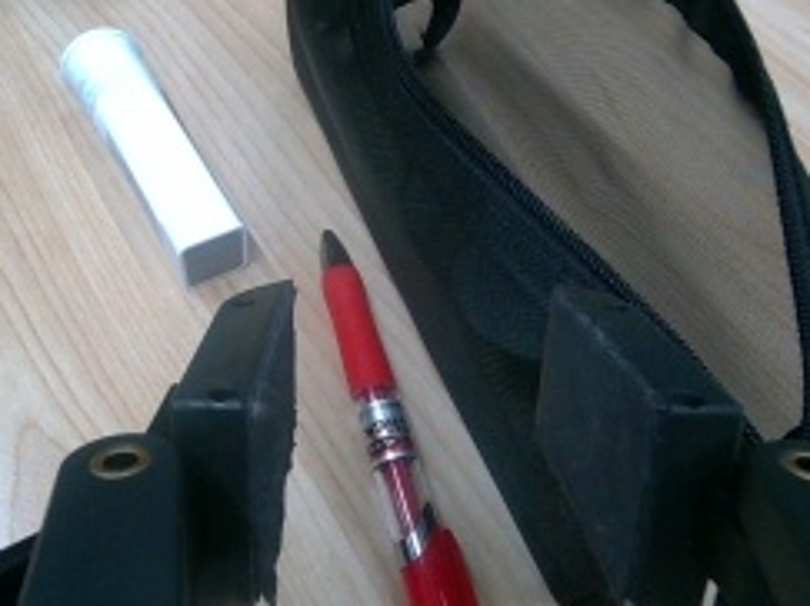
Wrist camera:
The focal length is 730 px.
left or right: which way must the white tube shift to be centred horizontally in the frame?
[A] right [B] left

A

left or right: which way does the black pencil case near x=575, y=198 go to reach the white tube?
[A] left [B] right

A

In this gripper camera view, is the white tube narrow enough to fit between fingers that open to 2 inches?
[A] No [B] Yes

B

